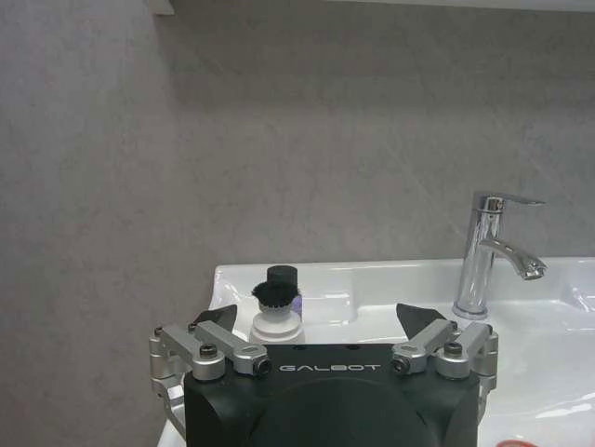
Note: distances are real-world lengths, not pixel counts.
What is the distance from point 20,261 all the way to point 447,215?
2.200ft

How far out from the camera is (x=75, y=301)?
22.81 inches

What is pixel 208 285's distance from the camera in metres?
0.586

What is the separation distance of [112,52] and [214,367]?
53.3cm

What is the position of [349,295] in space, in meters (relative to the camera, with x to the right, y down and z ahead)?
(0.075, 0.102, 0.552)

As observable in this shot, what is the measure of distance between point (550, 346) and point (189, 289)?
52.7 cm

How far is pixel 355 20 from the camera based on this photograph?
1.664ft

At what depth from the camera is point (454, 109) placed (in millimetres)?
548

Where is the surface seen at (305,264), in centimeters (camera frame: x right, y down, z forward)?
(1.0, 5.7, 56.8)

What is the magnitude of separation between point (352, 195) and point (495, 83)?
270mm

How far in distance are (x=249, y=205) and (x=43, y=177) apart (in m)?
0.304

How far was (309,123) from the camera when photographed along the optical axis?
53.6cm

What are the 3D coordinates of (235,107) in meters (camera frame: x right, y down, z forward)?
(-0.091, -0.172, 0.525)

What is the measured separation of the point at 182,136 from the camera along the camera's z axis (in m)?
0.531

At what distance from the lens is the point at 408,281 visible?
1.882ft

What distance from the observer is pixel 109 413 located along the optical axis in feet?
2.084

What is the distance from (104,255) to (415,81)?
21.12 inches

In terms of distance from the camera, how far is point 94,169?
0.535 meters
